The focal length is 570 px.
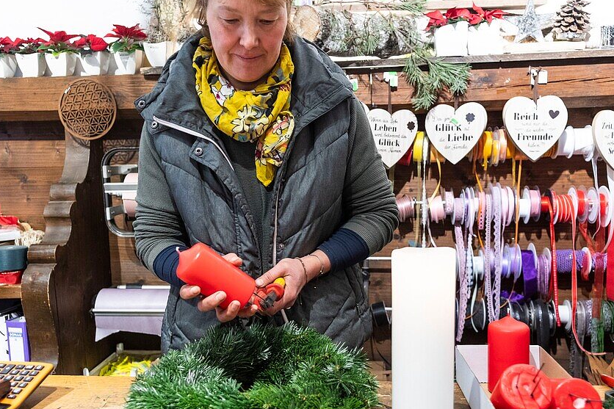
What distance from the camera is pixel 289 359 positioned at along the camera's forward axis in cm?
94

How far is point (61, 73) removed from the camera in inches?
90.3

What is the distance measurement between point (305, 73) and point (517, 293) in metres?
1.57

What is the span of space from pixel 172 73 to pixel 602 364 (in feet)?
6.71

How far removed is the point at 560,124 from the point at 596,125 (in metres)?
0.17

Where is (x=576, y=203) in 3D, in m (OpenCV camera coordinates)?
(1.07, -0.01, 2.27)

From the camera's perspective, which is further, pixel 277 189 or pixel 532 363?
pixel 277 189

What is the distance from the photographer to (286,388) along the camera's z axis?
0.80m

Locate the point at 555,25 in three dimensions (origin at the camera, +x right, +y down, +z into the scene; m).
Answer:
(0.94, -0.68, 2.19)

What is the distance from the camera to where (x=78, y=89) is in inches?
88.3

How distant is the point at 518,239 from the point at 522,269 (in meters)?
0.23

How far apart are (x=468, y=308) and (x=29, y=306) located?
1.72m

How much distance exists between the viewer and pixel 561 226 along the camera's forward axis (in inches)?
97.7

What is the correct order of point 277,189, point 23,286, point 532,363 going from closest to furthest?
point 532,363, point 277,189, point 23,286

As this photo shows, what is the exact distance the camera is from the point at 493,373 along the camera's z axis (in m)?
0.85

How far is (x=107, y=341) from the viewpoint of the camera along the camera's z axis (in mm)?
2513

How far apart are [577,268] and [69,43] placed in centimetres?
227

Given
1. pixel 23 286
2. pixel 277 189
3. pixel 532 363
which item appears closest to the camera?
pixel 532 363

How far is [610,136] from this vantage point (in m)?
2.17

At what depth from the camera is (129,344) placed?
264 cm

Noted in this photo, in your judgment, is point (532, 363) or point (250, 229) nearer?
point (532, 363)

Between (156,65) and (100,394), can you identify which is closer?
(100,394)

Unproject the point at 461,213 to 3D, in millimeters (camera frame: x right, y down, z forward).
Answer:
(632, 37, 2323)
